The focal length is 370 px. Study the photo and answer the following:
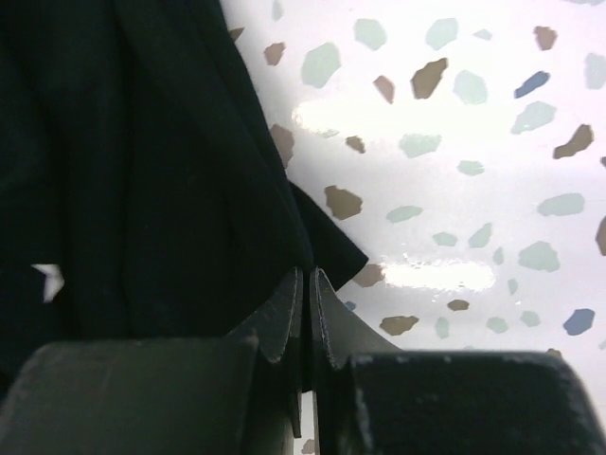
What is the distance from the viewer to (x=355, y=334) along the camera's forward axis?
0.273ft

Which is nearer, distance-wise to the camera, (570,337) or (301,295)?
(301,295)

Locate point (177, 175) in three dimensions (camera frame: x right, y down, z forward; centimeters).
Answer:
(-6.2, -2.7, 17.3)

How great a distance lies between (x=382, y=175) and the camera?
0.584 ft

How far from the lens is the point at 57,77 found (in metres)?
0.16

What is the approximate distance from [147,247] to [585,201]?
208mm

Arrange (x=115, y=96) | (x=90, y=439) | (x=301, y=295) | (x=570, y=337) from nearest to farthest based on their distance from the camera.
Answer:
(x=90, y=439)
(x=301, y=295)
(x=115, y=96)
(x=570, y=337)

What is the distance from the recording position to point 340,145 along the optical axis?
0.18 meters

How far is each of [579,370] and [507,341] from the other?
40 millimetres

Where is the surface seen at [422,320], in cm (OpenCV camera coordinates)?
(5.7, 4.5, 19.0)

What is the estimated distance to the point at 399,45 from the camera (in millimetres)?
167

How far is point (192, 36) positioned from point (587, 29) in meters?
0.17

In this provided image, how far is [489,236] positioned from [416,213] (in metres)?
0.04

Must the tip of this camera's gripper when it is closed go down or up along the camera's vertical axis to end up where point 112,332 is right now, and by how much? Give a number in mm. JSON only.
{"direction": "down", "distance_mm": 30}

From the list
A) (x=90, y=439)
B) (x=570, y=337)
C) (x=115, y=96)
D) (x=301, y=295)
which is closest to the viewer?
(x=90, y=439)

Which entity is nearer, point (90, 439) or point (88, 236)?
point (90, 439)

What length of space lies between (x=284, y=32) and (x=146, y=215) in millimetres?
107

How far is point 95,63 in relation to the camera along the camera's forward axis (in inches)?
6.25

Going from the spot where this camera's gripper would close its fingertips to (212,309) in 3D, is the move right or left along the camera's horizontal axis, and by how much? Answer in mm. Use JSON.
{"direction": "left", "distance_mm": 47}

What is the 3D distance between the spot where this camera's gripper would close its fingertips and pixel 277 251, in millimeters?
24

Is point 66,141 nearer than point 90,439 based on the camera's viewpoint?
No

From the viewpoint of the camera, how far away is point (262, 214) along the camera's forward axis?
0.16 metres

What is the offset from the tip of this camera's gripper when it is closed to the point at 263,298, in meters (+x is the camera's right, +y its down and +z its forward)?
(-0.021, 0.013, 0.030)

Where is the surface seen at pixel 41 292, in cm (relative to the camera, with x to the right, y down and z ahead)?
(-12.4, 2.7, 17.0)

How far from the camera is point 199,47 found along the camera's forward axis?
0.522 ft

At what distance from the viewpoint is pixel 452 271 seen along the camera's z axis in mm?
184
